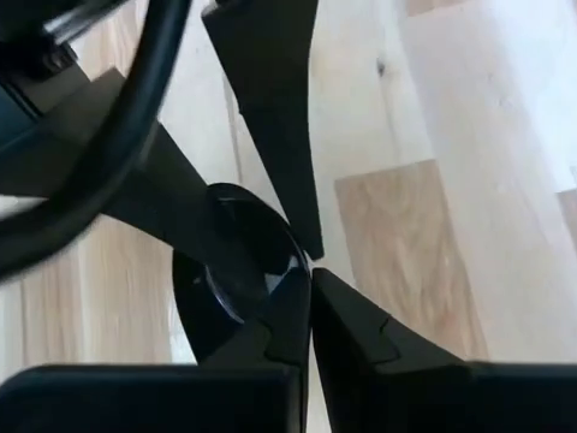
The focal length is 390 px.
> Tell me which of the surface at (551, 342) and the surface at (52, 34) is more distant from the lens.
the surface at (551, 342)
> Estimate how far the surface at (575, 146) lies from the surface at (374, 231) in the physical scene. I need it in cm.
approximately 9.4 cm
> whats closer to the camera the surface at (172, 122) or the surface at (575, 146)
the surface at (575, 146)
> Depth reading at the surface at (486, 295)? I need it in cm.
approximately 16.4 cm
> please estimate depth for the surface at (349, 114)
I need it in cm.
approximately 18.9 cm
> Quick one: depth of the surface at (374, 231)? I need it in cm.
approximately 17.5 cm
